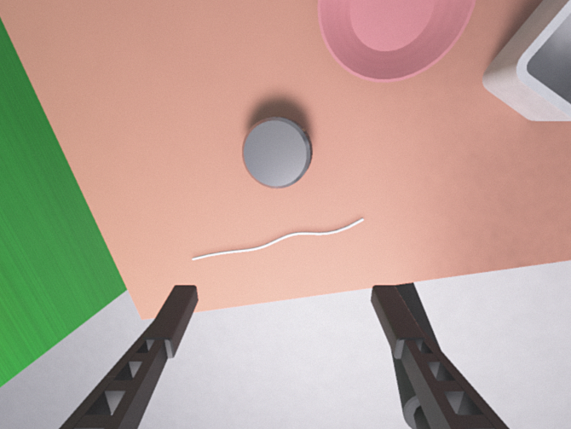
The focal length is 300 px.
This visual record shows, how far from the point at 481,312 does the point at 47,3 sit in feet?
4.512

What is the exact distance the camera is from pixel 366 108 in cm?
35.4

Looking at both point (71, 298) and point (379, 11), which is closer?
point (379, 11)

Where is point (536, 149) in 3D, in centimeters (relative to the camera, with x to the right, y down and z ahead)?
(27.9, -7.2, 33.3)

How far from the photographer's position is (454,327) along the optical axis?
1.104m

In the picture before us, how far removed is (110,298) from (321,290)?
1.727ft

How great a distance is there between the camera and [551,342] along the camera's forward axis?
1.049 metres

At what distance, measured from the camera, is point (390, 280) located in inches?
16.21

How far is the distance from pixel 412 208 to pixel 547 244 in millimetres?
162

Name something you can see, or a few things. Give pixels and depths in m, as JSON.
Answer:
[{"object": "bin", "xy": [550, 61], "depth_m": 0.306}, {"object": "plate", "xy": [392, 29], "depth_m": 0.323}, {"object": "can", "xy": [277, 152], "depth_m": 0.355}]

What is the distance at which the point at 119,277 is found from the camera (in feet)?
2.359

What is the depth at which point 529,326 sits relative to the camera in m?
1.048

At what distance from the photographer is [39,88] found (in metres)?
0.430

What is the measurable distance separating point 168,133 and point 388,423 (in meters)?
1.498

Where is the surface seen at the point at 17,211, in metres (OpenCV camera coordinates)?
(-0.489, -0.004, 0.540)

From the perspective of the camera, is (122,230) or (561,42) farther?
(122,230)

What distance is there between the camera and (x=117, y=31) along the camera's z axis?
0.384 m

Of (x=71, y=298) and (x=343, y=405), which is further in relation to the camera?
(x=343, y=405)
